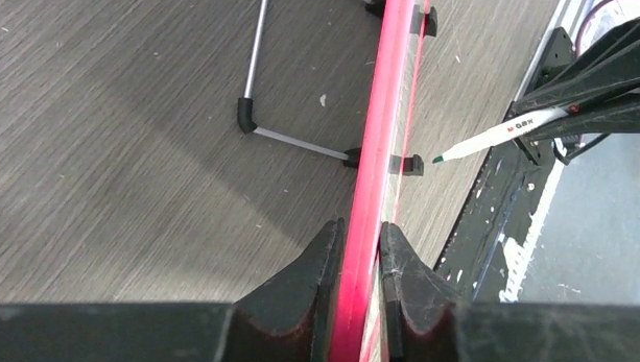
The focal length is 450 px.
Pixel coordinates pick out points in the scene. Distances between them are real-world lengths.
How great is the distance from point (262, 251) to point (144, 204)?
0.089m

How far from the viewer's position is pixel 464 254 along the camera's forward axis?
1.506ft

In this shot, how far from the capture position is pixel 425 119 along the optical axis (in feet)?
1.443

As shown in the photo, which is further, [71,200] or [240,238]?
[240,238]

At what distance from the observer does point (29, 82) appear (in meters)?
0.271

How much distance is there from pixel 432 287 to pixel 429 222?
359mm

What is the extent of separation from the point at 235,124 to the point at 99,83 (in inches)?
3.49

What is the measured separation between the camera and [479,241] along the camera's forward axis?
0.474m

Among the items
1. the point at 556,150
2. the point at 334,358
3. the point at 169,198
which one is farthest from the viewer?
the point at 556,150

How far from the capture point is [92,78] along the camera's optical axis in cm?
28.7

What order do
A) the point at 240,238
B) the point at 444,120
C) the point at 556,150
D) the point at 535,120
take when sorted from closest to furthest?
the point at 535,120 → the point at 240,238 → the point at 444,120 → the point at 556,150

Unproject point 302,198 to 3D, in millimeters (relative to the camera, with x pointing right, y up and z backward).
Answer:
(-13, -14, -361)

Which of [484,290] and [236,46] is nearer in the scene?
[236,46]

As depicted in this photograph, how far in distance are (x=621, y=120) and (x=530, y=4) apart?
419mm

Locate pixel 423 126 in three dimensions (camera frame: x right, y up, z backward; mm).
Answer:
(103, 54, -438)

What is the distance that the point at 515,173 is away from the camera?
0.513m

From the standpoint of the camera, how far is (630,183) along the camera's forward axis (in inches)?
26.84

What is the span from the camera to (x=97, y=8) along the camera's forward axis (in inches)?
11.44

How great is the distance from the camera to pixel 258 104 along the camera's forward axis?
345 mm

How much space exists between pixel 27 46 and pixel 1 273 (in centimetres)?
12.8

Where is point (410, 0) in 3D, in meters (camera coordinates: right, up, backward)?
(0.022, 0.043, -0.105)

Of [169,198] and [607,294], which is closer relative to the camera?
[169,198]

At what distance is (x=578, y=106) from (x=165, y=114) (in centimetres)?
25.5
